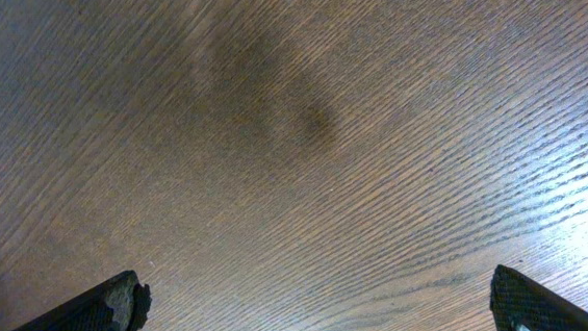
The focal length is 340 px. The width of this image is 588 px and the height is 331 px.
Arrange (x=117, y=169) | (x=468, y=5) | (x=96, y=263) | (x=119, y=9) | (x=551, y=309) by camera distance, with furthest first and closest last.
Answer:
(x=96, y=263) > (x=117, y=169) > (x=119, y=9) > (x=468, y=5) > (x=551, y=309)

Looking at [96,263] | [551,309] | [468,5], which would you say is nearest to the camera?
[551,309]

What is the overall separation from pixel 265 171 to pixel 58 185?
0.437ft

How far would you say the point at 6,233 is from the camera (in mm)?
231

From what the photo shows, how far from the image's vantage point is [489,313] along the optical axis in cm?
8.5

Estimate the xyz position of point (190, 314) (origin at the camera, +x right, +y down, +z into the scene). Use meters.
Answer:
(-0.066, 0.096, 0.218)

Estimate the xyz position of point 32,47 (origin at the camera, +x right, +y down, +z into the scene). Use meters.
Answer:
(-0.140, -0.063, 0.184)

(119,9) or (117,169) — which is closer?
(119,9)

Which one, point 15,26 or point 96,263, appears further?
point 96,263

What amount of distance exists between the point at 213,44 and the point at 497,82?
5.11 inches

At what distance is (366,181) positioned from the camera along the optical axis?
0.17m

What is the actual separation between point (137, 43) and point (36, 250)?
162mm

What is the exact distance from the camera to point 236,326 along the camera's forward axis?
213 millimetres

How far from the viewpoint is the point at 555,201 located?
0.15 meters

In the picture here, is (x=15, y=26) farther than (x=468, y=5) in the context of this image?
Yes

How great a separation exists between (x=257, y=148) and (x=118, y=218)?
0.335ft

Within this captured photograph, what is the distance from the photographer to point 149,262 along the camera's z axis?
212mm

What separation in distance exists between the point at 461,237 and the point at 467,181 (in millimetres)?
30

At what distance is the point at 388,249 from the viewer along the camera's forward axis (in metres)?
0.18

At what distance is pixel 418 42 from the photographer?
0.14 metres

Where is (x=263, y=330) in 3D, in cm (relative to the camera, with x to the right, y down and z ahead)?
(-1.9, 10.3, 20.9)

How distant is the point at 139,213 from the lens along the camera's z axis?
0.20 metres

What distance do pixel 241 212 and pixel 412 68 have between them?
4.48 inches
